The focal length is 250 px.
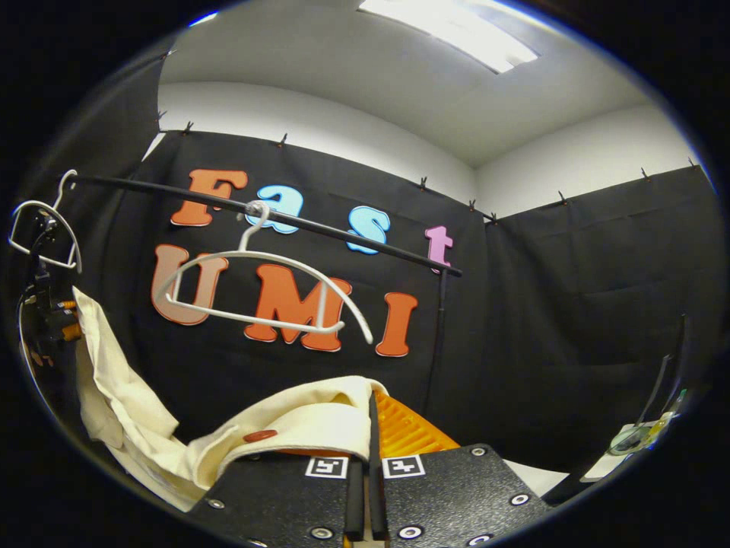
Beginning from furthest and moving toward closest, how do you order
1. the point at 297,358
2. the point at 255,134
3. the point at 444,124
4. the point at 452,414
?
the point at 444,124
the point at 255,134
the point at 452,414
the point at 297,358

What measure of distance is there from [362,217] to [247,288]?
619mm

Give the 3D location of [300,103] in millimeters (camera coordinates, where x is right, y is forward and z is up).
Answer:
(-655, 1865, 2025)

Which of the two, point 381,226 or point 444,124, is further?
point 444,124

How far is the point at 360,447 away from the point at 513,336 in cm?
134.5

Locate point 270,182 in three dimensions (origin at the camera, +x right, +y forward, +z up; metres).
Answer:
(-0.424, 0.965, 0.471)

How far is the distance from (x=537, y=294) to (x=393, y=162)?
2085 millimetres

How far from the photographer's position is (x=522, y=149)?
213.1 cm

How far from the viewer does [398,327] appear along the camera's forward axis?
3.369 feet

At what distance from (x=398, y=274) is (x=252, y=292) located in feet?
2.095

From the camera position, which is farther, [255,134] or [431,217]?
[255,134]

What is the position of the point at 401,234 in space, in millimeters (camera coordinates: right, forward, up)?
(181, 1166, 222)

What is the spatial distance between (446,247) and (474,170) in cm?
252.4

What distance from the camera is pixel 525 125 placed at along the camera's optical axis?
182.6 centimetres

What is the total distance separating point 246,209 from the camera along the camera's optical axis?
33.8cm

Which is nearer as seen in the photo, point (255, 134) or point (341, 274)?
point (341, 274)

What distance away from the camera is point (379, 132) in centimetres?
233.5

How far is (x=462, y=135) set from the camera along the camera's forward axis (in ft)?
7.762

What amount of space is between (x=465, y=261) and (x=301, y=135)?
1955 millimetres

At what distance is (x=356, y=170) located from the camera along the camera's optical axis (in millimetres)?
1183

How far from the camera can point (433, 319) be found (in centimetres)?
111.4

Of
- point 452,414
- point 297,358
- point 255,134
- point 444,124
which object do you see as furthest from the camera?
point 444,124

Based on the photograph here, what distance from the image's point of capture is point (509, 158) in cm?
232.1
